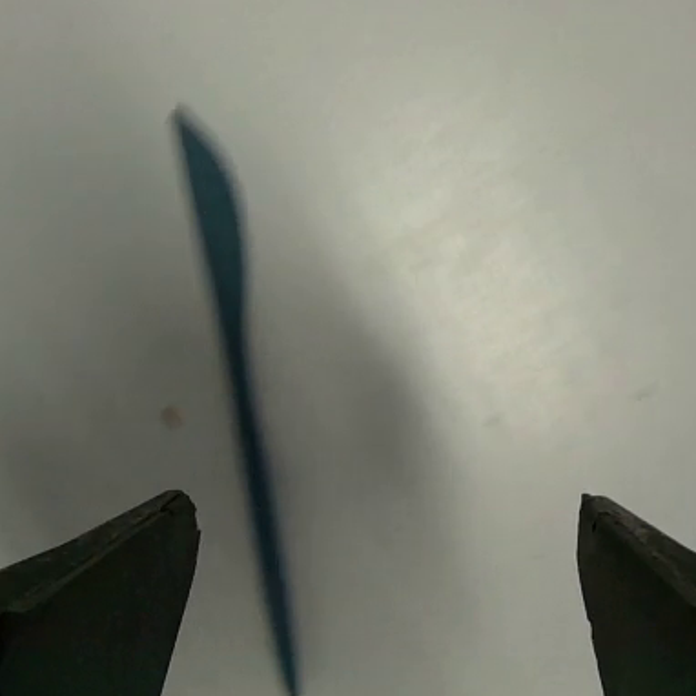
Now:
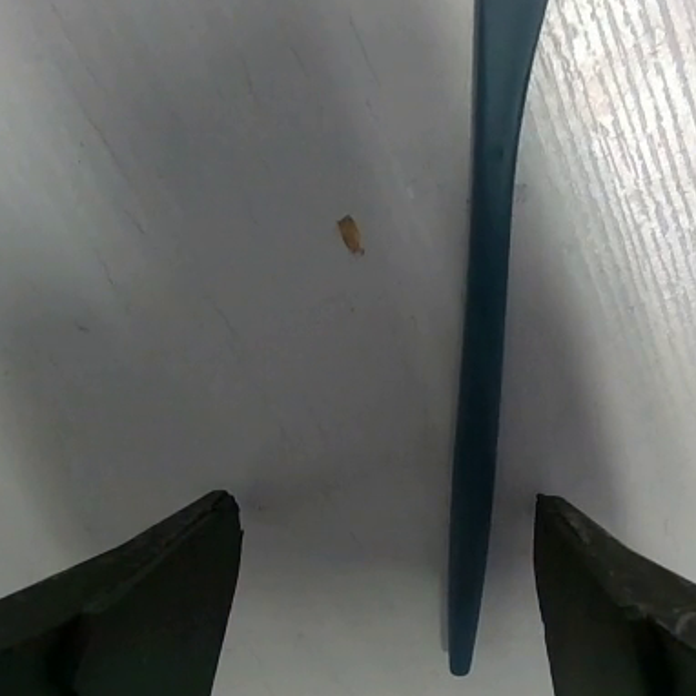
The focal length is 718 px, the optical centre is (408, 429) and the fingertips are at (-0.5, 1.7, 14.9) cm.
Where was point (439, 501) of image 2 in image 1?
[249, 580]
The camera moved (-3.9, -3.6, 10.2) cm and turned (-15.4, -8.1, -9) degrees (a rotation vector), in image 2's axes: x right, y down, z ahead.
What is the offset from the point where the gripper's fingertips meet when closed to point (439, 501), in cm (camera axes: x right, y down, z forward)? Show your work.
Same point in image 1: (249, 580)
Lens distortion: small
Without the rotation = (249, 580) rotated by (15.4, 8.1, 9) degrees = (349, 366)
Shift in y = 366 − 501 = -135 px
Pixels from centre = 366 − 429 = -63 px
Depth = (focal length × move down − pixels from centre × move ahead) ÷ shift = (718 × (-3.6) − (-63) × 10.2) ÷ (-135) = (-2584.8 − (-642.6)) ÷ (-135) = -1942.2 ÷ (-135) = 14.4 cm
Right of the camera = (x − centre x) × depth ÷ focal length = (439 − 408) × 14.4 ÷ 718 = 0.6 cm
Down from the camera = (y − centre y) × depth ÷ focal length = (501 − 429) × 14.4 ÷ 718 = 1.4 cm
From the fingertips = (right, down, depth) − fingertips = (0.6, 1.4, 14.4) − (-0.5, 1.7, 14.9) = (1.1, -0.3, -0.5) cm
Between the fingers? yes
